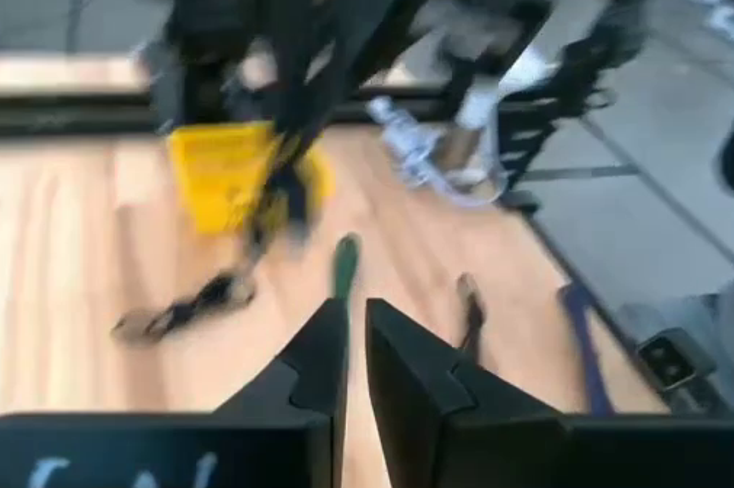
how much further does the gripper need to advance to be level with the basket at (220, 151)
Approximately 40.9 cm

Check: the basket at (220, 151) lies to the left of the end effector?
Yep

